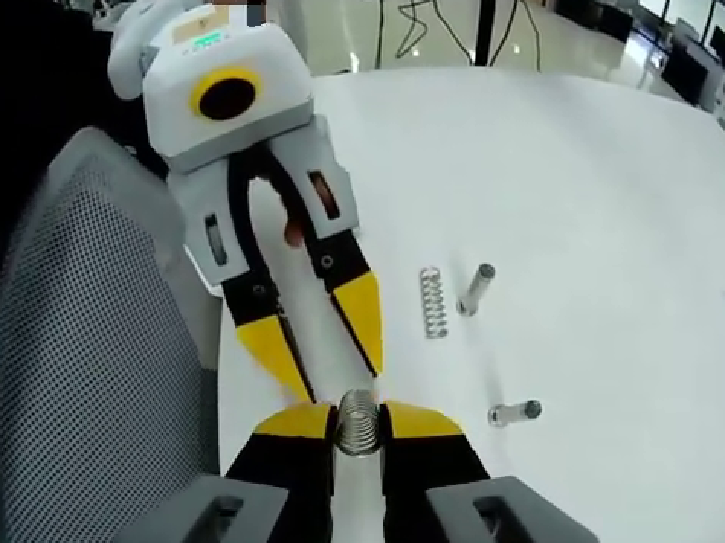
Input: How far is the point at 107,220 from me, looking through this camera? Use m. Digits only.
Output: 0.179
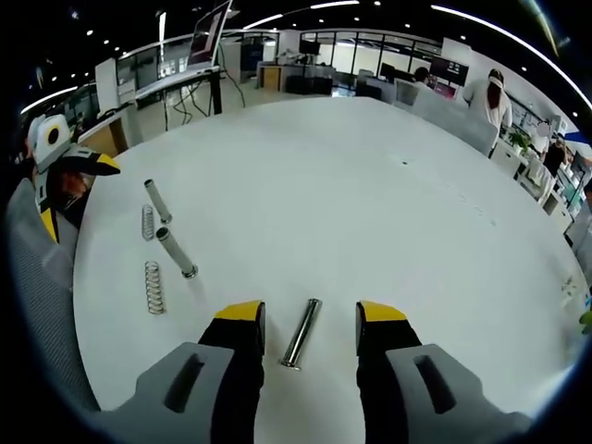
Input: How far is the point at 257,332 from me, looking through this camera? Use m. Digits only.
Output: 0.078
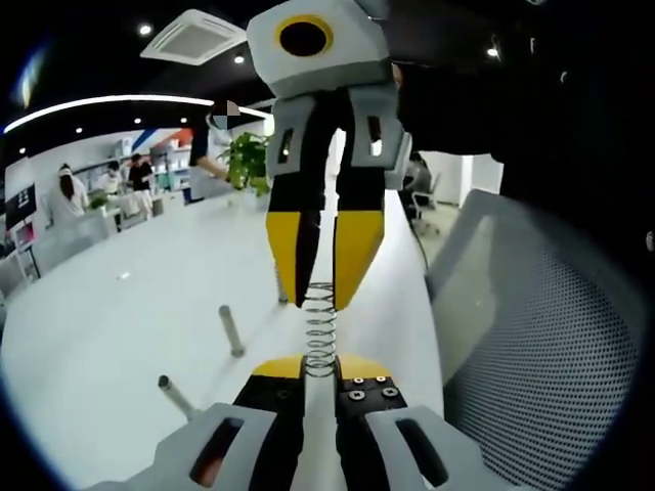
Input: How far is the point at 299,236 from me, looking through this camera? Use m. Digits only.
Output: 0.105
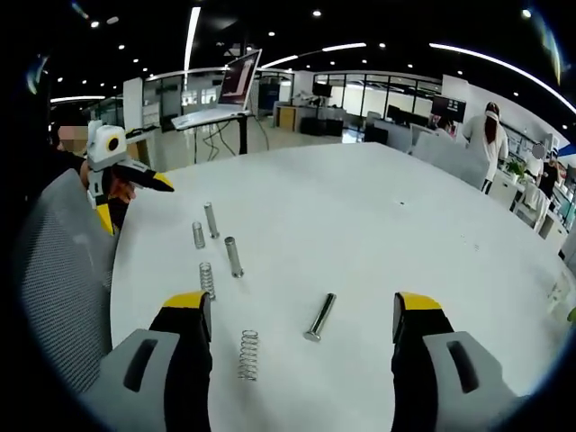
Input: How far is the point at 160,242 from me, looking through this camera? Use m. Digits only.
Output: 0.256
